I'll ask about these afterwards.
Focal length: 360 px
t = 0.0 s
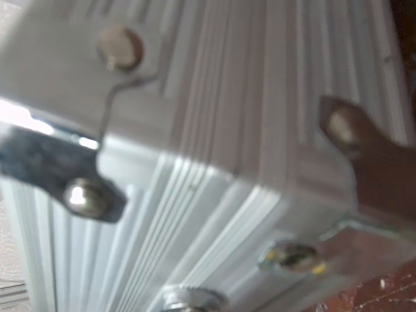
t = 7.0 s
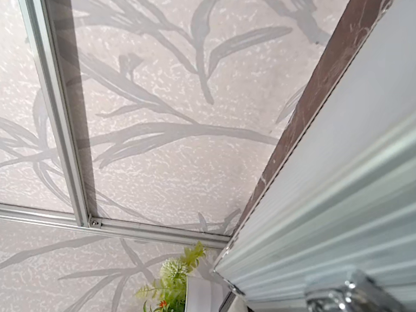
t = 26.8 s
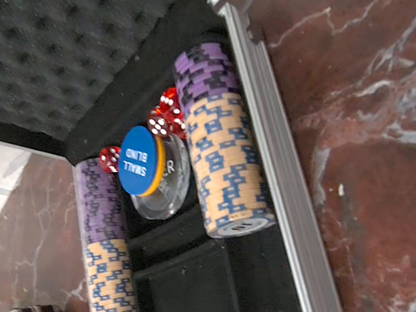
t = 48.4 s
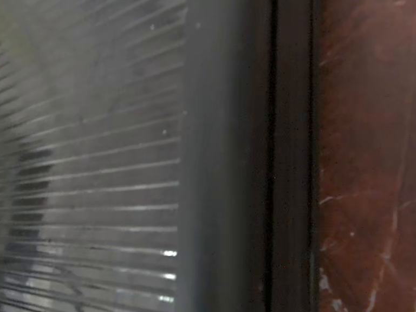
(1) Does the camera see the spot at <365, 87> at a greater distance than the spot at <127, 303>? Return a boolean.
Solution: True
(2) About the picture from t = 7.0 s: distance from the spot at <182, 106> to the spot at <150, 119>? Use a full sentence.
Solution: The actual distance between the spot at <182, 106> and the spot at <150, 119> is close to 67 millimeters.
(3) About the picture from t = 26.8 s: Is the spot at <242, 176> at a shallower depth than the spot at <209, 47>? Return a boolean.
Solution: True
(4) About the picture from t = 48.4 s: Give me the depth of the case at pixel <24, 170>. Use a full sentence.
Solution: The case at pixel <24, 170> appears at a camera distance of 133 millimeters.
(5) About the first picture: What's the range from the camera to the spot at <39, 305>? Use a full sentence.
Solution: The camera is separated from the spot at <39, 305> by 93 millimeters.
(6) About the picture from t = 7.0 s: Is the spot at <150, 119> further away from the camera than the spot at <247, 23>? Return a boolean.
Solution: True
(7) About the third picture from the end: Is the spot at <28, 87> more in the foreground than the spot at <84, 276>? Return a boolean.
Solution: True
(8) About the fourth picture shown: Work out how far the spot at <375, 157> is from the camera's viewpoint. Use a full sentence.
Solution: The spot at <375, 157> has a depth from the camera of 126 millimeters.
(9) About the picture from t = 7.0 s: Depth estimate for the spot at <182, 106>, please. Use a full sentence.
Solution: The spot at <182, 106> appears at a camera distance of 657 millimeters.
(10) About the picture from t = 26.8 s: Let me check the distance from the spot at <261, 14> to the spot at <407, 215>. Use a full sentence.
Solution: Between the spot at <261, 14> and the spot at <407, 215>, the distance is 145 millimeters.
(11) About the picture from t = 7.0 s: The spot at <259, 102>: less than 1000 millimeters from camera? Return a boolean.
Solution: True
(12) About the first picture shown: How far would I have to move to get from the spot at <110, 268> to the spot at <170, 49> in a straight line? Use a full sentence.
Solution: The distance of the spot at <110, 268> from the spot at <170, 49> is about 42 millimeters.
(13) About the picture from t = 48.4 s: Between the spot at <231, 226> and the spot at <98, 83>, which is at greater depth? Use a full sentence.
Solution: Between the spot at <231, 226> and the spot at <98, 83>, the greater distance from the camera belongs to the spot at <98, 83>.
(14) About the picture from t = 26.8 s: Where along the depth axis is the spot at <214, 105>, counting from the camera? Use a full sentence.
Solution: The image puts the spot at <214, 105> at a depth of 209 millimeters.
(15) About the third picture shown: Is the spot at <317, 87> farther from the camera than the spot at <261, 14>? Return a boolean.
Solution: False
